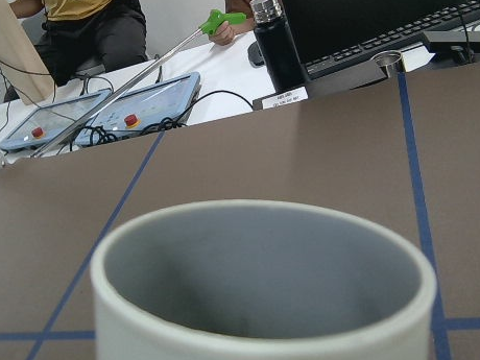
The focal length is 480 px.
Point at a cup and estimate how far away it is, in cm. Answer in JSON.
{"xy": [226, 284], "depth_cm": 15.9}
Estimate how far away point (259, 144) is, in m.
0.690
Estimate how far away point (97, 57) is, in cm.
195.9
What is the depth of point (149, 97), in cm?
122.5
